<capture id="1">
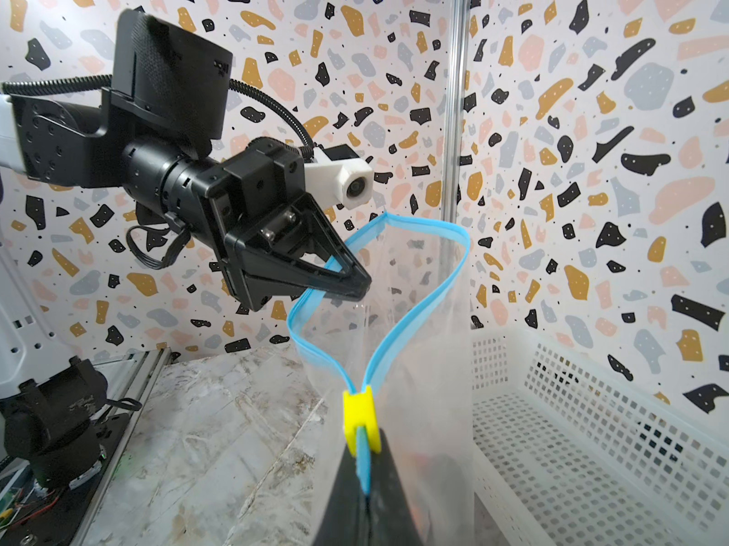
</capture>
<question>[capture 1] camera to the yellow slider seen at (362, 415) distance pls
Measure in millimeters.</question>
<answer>88</answer>
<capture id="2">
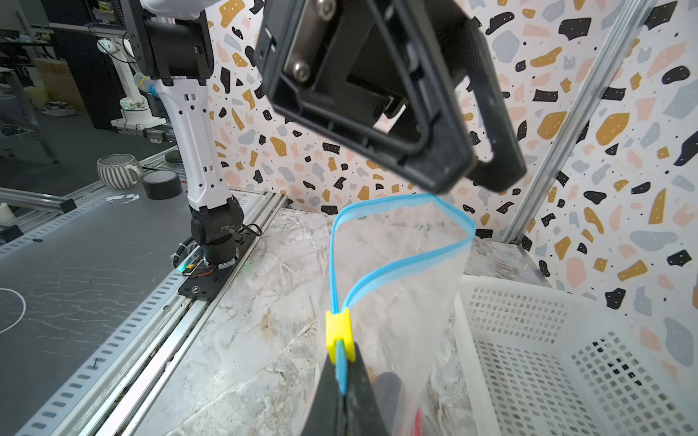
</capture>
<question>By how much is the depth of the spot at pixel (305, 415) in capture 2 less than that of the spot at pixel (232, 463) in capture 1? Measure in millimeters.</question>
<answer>96</answer>
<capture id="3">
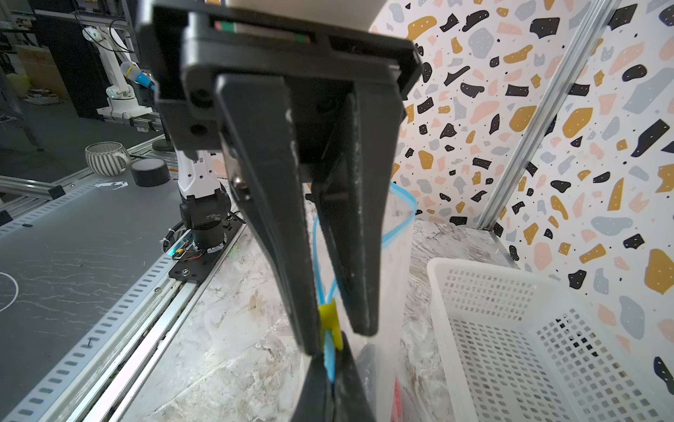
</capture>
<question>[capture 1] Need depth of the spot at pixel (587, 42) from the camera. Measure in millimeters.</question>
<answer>486</answer>
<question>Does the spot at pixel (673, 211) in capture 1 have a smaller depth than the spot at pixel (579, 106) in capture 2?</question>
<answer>yes</answer>
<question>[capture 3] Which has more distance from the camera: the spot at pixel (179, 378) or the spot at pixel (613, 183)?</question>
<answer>spot at pixel (613, 183)</answer>
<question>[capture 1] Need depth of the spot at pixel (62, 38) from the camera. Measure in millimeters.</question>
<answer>530</answer>
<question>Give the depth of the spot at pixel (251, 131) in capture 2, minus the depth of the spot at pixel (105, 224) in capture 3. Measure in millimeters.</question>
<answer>166</answer>
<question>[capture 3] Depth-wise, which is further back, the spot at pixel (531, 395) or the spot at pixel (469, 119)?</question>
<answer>spot at pixel (469, 119)</answer>
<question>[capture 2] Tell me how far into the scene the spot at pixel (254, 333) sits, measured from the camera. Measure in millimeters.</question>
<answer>420</answer>
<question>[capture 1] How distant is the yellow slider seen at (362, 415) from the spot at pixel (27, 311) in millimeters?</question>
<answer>462</answer>
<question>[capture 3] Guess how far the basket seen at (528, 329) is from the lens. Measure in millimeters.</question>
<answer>454</answer>
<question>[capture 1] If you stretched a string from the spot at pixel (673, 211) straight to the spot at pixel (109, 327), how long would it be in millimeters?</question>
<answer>1014</answer>
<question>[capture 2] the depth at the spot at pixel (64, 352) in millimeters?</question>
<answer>364</answer>
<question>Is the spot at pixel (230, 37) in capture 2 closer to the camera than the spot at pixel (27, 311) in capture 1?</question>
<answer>no</answer>
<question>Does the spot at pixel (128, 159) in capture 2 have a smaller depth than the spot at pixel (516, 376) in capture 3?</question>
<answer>no</answer>
